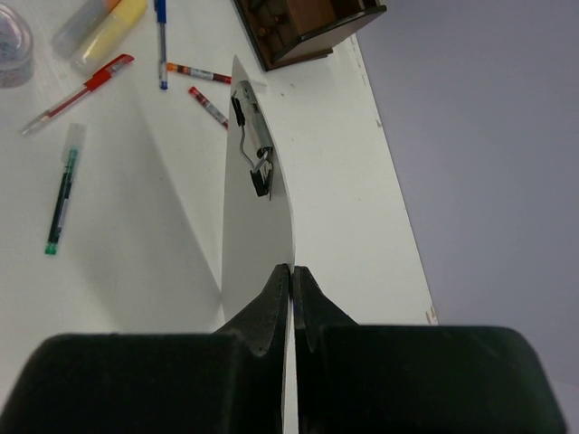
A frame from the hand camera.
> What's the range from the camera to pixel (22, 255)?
0.346 meters
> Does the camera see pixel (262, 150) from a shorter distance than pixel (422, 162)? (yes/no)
yes
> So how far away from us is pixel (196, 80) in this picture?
0.464 meters
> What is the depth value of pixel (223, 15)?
0.493 meters
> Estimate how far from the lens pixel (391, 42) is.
0.604 meters
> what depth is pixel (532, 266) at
0.559 meters
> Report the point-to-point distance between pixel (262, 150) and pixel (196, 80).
0.342 meters
